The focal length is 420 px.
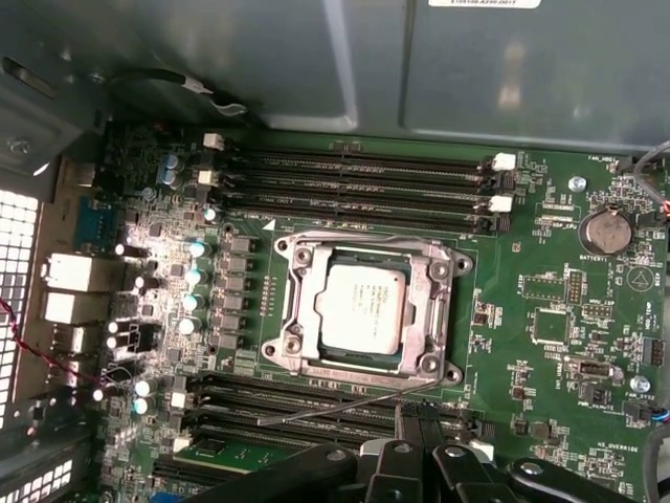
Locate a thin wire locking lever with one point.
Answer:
(336, 408)

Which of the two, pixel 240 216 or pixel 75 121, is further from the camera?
pixel 240 216

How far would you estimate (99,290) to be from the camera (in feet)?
0.701

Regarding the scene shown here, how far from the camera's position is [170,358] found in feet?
0.737

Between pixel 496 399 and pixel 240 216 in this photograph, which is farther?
pixel 240 216

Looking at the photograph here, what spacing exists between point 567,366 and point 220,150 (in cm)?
20.6

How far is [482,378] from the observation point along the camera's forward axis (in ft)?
0.668

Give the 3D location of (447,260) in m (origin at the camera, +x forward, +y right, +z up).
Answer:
(0.206, 0.057, -0.001)

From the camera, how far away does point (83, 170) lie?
0.213m

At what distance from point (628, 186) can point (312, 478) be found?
0.670 feet

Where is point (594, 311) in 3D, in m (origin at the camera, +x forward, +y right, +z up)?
(0.200, 0.127, -0.025)

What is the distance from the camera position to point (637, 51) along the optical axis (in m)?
0.129

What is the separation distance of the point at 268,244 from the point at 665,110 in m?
0.184

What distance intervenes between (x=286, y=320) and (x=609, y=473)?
0.560 ft

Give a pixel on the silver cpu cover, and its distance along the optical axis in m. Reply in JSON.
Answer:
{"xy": [302, 304], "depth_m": 0.212}

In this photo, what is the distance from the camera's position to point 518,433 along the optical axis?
0.199 meters

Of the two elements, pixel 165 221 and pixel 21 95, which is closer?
pixel 21 95

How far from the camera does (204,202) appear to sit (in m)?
0.211

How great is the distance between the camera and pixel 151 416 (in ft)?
0.733
